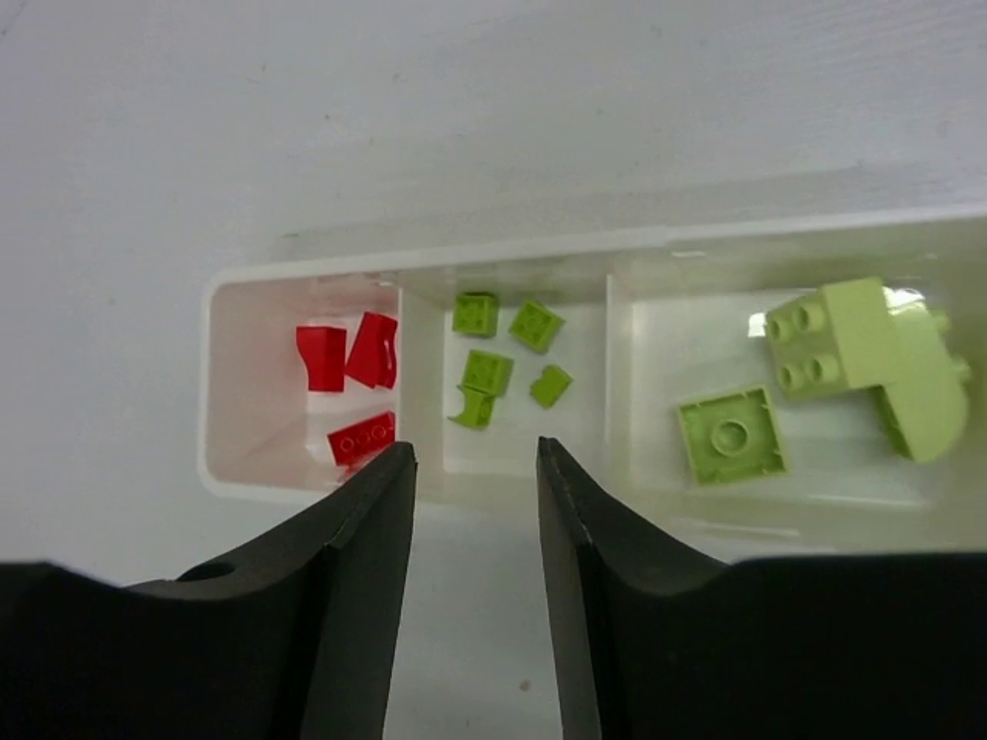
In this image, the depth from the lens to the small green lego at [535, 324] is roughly 25.3 centimeters.
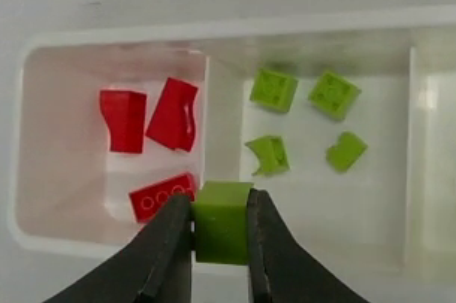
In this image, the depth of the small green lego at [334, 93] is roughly 25.8 centimeters.
